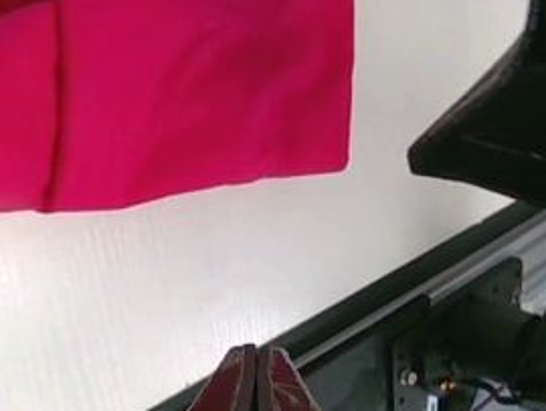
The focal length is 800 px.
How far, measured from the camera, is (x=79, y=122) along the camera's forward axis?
13.04 inches

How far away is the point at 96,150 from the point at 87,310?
3.48 inches

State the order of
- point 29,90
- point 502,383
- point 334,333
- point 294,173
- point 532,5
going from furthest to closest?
point 502,383 → point 334,333 → point 294,173 → point 29,90 → point 532,5

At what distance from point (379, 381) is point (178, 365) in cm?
20.1

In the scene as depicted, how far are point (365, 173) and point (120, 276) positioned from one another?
20.0cm

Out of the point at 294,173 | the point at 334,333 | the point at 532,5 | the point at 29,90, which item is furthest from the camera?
the point at 334,333

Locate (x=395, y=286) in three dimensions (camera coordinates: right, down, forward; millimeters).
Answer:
(90, 61, 587)

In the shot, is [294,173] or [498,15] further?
[498,15]

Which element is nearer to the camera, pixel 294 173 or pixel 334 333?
pixel 294 173

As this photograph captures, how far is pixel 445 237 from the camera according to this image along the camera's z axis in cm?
62.8

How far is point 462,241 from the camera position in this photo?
0.650 metres

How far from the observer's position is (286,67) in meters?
0.426

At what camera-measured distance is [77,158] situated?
0.336m

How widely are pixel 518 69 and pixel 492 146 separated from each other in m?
0.042

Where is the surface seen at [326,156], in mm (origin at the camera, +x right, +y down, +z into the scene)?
(30, -26, 450)

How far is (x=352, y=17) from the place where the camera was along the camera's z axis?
45.1 centimetres

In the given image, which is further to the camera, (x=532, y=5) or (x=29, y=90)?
(x=29, y=90)

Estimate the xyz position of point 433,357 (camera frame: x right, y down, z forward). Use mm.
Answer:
(129, 122, 630)

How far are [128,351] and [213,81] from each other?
0.145m

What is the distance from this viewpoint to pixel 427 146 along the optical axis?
35.8 centimetres

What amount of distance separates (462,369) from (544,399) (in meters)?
0.081

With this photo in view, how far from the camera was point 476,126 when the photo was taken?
335 mm

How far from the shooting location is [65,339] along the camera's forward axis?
38.1 cm
